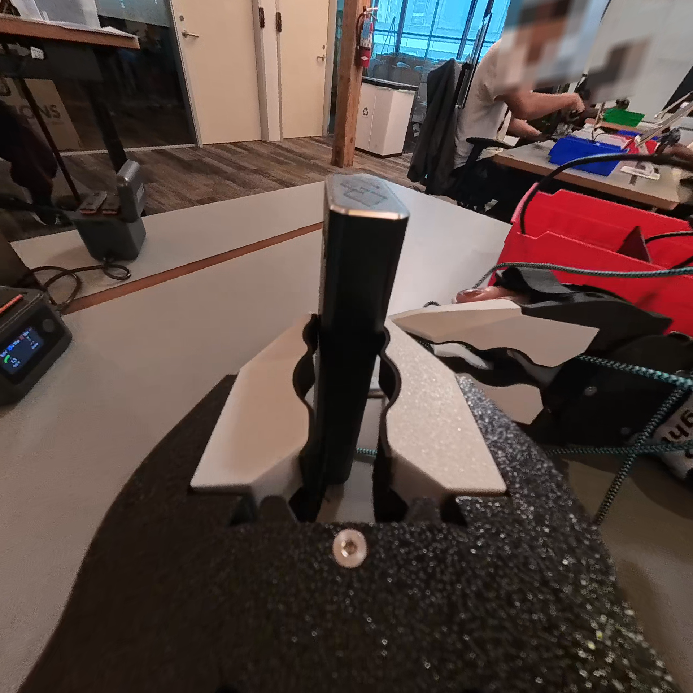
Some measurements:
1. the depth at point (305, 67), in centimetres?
386.3cm.
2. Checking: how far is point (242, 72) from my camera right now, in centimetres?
It's about 335.2cm away.
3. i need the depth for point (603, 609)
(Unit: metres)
Maybe 0.046m.
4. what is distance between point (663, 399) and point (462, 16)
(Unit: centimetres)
Best guess: 596.4cm.
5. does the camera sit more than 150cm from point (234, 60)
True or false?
true
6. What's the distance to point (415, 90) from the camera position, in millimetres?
3769mm from the camera.
